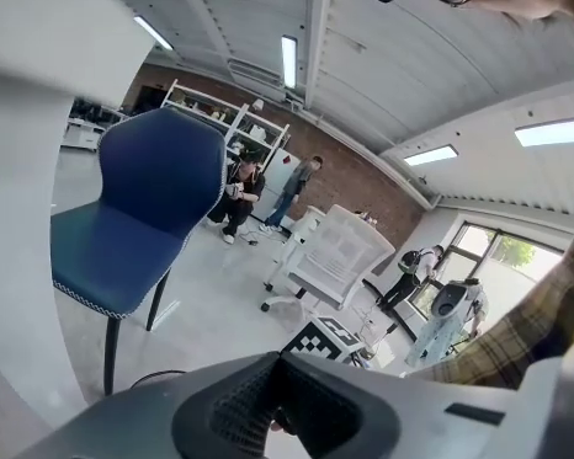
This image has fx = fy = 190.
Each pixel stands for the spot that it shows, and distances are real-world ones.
The estimated distance from the spot at (186,270) to the spot at (251,222) is 242.1 cm.
The Euclidean distance from the spot at (404,174) to the spot at (142,284) measures 507.0 cm.
The distance from the camera to the spot at (445,243) is 334.7 cm.
